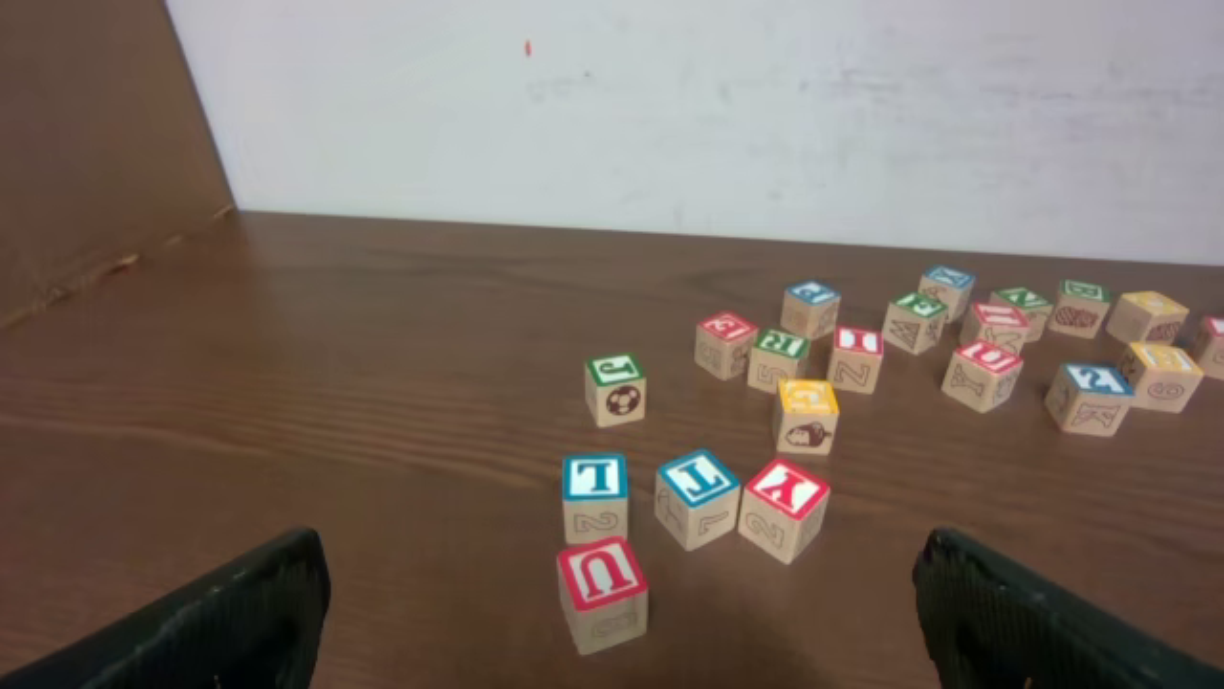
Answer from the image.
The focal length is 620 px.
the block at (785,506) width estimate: 3.7 cm
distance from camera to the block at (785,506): 28.0 cm
